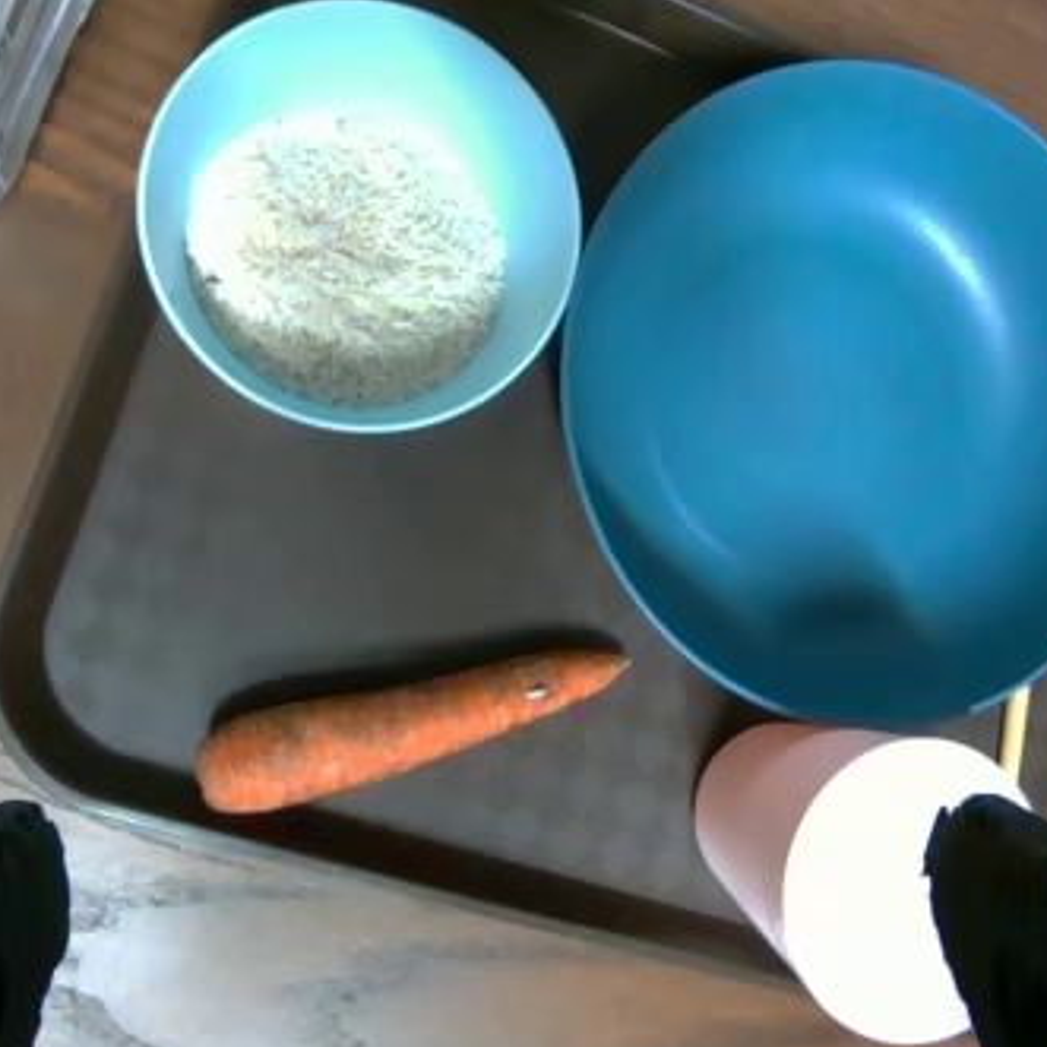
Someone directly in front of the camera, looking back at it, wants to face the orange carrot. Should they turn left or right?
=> Right
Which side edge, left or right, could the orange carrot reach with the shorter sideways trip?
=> Left
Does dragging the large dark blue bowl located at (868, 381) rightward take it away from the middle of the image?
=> Yes
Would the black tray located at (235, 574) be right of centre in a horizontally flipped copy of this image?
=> Yes
